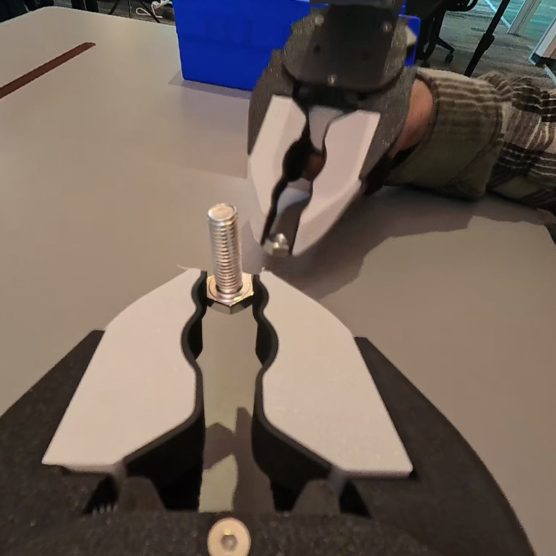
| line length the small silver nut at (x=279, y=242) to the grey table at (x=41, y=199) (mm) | 209 |
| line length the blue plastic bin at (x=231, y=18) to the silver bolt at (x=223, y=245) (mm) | 428 |
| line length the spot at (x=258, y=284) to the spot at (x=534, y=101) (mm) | 330 |
